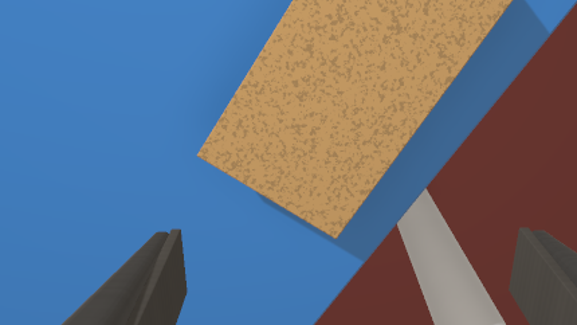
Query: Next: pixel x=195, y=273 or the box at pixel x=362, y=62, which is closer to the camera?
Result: Of the two, pixel x=195, y=273 and the box at pixel x=362, y=62, the one nearest the camera is the box at pixel x=362, y=62.
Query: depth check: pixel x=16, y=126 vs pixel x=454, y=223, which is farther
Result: Comparing how far pixel x=16, y=126 and pixel x=454, y=223 are from the camera, the farther is pixel x=454, y=223.
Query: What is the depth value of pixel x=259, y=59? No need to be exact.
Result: From the viewpoint of this photo, pixel x=259, y=59 is 0.31 m away.
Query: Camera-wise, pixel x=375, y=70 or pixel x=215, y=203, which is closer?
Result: In this photo, of pixel x=375, y=70 and pixel x=215, y=203, the one closer to the camera is pixel x=375, y=70.
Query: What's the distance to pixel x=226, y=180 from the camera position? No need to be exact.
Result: Seen from the camera, pixel x=226, y=180 lies at a depth of 0.39 m.
